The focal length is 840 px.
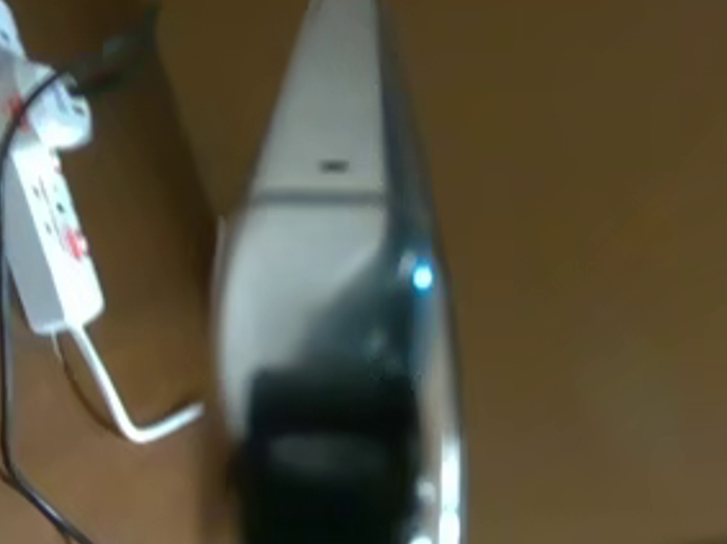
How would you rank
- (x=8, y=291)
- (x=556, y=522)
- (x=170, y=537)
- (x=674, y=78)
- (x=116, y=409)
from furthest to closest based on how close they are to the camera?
(x=556, y=522) > (x=674, y=78) > (x=170, y=537) > (x=116, y=409) > (x=8, y=291)

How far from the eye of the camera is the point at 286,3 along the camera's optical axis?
865 millimetres

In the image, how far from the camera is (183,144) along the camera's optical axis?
34.46 inches

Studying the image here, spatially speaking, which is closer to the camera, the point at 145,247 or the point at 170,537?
the point at 170,537

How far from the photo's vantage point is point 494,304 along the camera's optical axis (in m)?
0.846

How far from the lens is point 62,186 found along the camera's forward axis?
523 millimetres

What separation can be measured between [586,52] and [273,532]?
80.4cm

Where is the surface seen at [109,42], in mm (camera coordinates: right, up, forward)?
(-230, 207, 759)

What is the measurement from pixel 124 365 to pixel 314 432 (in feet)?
1.820

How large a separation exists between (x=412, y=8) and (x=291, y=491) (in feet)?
2.688

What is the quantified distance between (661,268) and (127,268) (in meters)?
0.501

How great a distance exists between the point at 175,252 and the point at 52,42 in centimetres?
20.9

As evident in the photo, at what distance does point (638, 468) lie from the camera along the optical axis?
2.780 ft

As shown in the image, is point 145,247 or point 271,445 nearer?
point 271,445

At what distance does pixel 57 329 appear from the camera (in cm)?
49.5

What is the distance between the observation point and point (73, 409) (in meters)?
0.507

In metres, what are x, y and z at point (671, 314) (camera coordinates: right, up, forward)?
(0.301, -0.042, 0.818)

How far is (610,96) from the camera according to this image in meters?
0.802

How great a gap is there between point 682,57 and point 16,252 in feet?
2.013

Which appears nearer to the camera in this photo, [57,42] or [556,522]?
[57,42]

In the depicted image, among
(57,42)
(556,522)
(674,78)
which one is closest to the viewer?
(57,42)

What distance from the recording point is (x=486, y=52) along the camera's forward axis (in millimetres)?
820

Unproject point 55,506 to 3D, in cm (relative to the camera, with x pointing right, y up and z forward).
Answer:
(-17.3, -13.2, 45.8)
